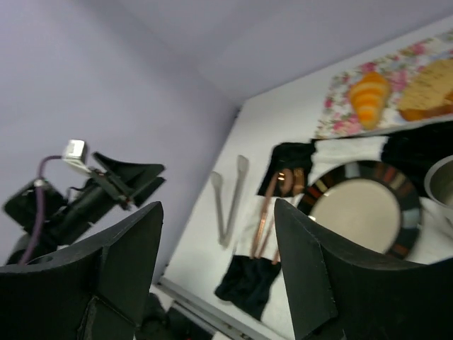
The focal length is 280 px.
(1) What's the camera's distance to the plate @ 364,200 (centimeters)? Round it. Answer in JSON.
Solution: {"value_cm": 46}
